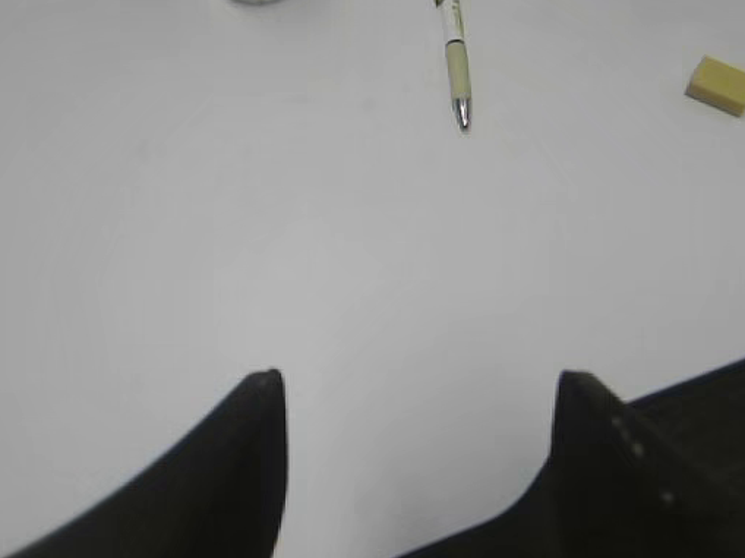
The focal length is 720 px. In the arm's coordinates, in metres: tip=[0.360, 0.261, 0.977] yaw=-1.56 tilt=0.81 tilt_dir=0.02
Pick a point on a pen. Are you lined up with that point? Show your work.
Pen: at (451, 31)
Spot straight below the gripper: (411, 511)
Offset right in the image ≈ 0.022 m
Offset up in the image ≈ 0.254 m
Image right, in the arm's axes = (cos(yaw), sin(yaw)) = (cos(-1.56), sin(-1.56)) = (0.011, -1.000)
Image up, in the arm's axes = (-sin(yaw), cos(yaw)) = (1.000, 0.011)
Move = offset right * image right + offset up * image up = 0.022 * (0.011, -1.000) + 0.254 * (1.000, 0.011) = (0.254, -0.019) m
Target = tip + move = (0.360, 0.261) + (0.254, -0.019) = (0.614, 0.242) m
Length of the move = sqrt(0.254^2 + (-0.019)^2) = 0.255 m
Lined up (within 0.02 m)? 0.255 >= 0.02, so no
